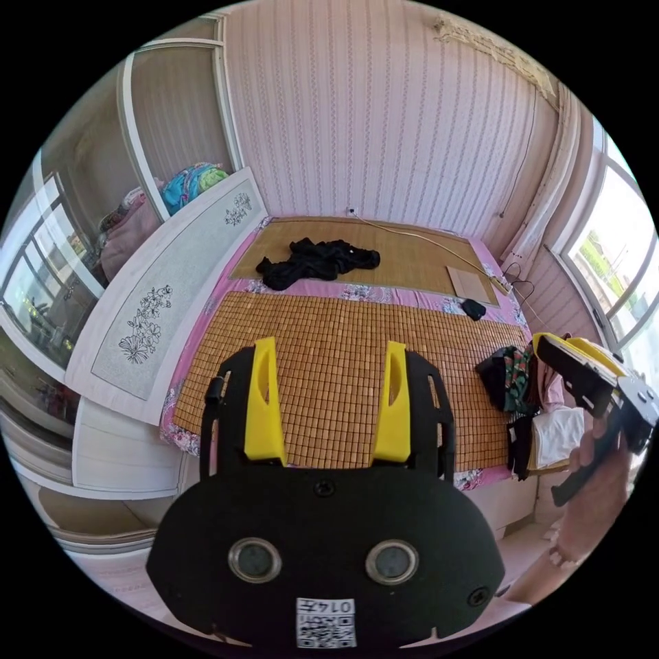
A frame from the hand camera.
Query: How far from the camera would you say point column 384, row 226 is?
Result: 134.8 centimeters.
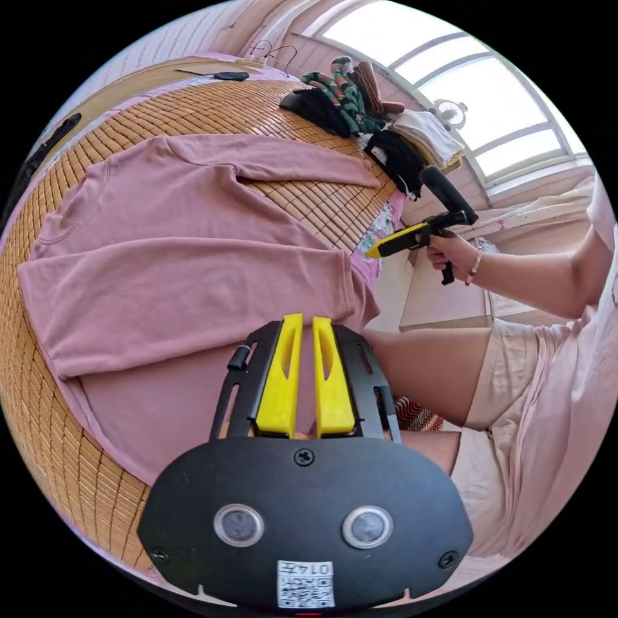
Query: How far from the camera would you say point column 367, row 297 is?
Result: 33.4 centimeters.
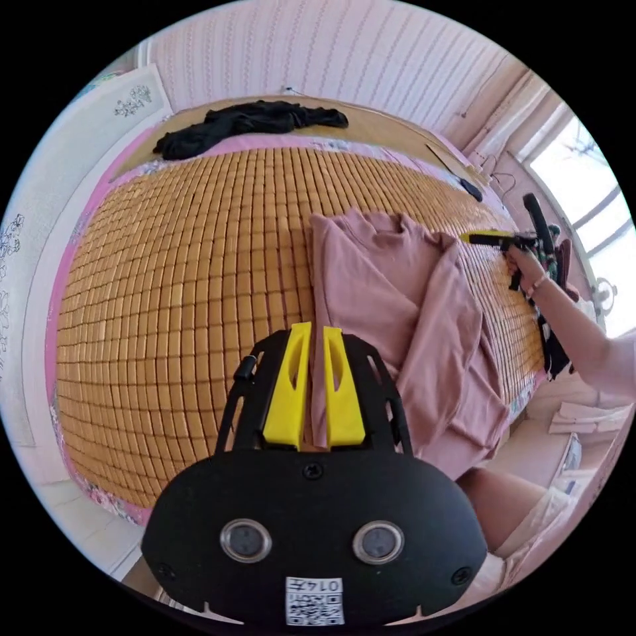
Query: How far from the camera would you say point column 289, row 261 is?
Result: 27.7 centimeters.
